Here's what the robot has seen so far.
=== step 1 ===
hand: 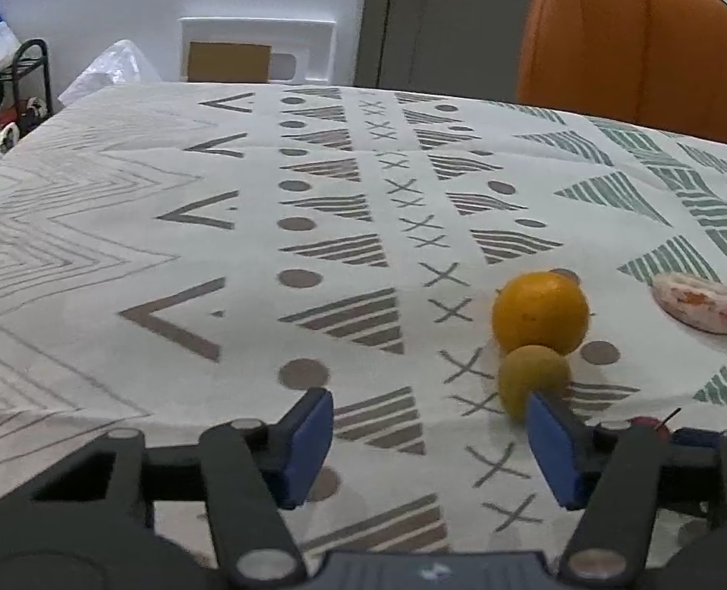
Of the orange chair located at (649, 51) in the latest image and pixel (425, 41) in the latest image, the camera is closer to the orange chair located at (649, 51) in the latest image.
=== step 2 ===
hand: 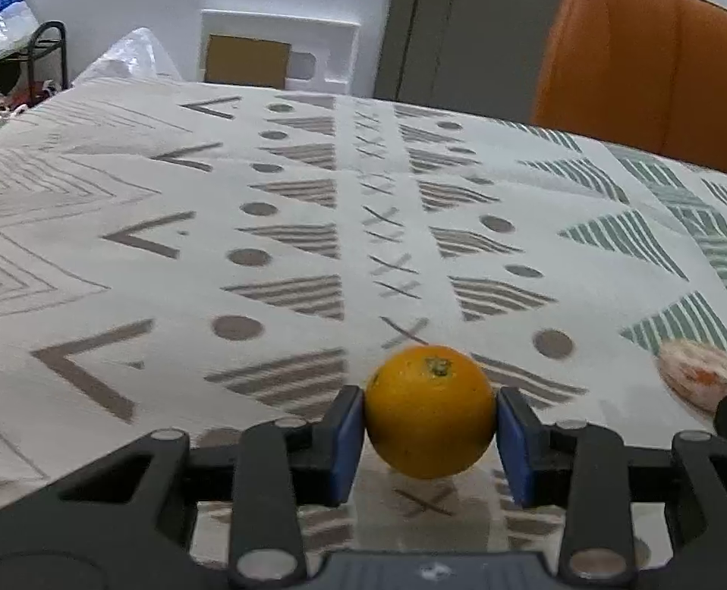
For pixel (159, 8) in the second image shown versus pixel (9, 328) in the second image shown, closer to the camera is pixel (9, 328) in the second image shown.
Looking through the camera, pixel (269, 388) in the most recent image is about 18.9 centimetres away.
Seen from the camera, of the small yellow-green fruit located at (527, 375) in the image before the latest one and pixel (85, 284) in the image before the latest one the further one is pixel (85, 284) in the image before the latest one.
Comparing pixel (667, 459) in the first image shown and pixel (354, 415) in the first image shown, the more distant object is pixel (354, 415) in the first image shown.
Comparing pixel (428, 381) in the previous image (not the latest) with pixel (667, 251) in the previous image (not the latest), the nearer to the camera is pixel (428, 381) in the previous image (not the latest).
